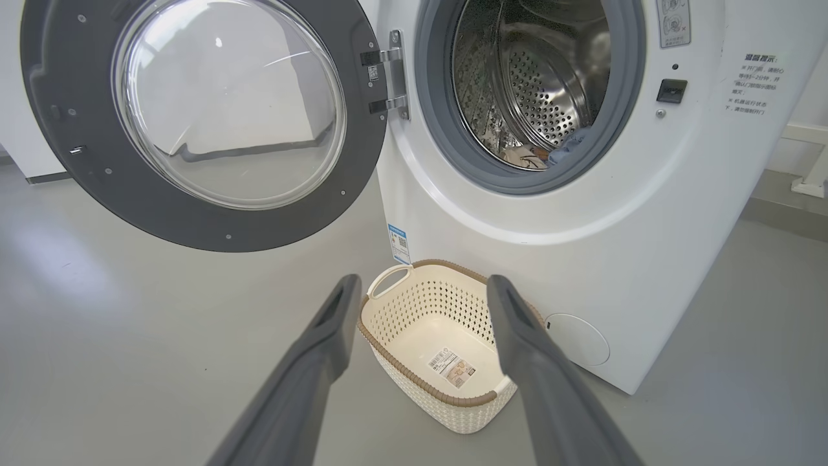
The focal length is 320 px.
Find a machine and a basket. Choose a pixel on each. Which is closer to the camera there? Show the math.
Machine: pixel (246, 92), depth ≈ 38.5 cm
Basket: pixel (424, 324), depth ≈ 64.2 cm
Compare the depths: 38.5 < 64.2
Closer: machine
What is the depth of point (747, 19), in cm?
22.3
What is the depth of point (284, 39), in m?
0.387
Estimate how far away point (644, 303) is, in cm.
38.5
